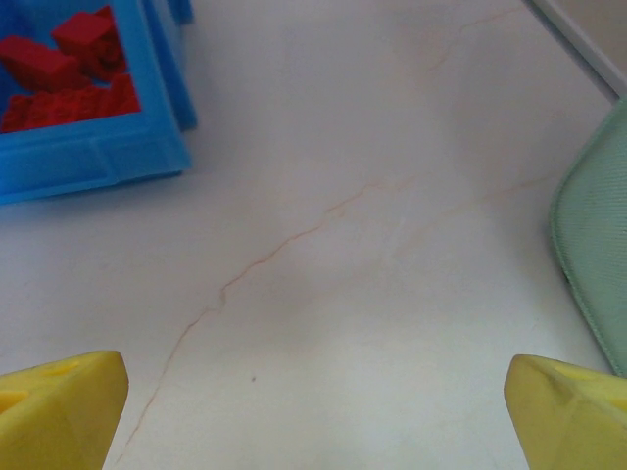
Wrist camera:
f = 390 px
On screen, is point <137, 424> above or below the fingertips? Below.
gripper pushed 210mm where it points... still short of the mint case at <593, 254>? No.
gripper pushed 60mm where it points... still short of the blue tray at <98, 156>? Yes.
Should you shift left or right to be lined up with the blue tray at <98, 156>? Left.
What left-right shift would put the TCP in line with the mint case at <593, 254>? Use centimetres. Right by 13.2cm.
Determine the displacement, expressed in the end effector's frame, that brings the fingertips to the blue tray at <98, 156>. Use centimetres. Left by 11.1cm, up by 2.1cm, forward by 12.1cm.
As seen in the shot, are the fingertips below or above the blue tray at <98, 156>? Below.
